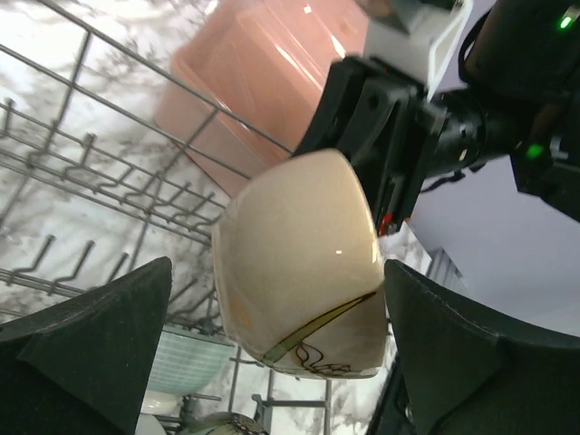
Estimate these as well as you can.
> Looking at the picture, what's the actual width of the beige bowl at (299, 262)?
Roughly 73 millimetres
